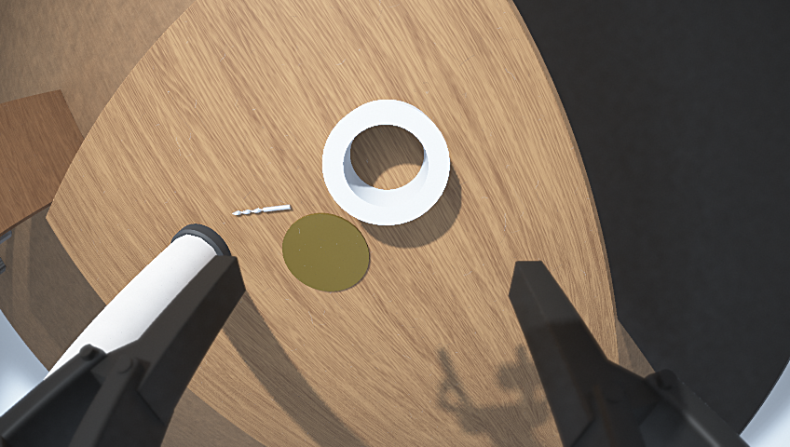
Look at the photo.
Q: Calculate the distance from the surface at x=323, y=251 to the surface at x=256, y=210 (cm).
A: 9.1
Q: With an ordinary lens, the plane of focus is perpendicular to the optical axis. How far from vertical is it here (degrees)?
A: 65
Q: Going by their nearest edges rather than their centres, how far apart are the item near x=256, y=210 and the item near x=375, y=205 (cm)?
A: 6.3
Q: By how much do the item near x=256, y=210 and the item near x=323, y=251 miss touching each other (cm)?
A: 1.5
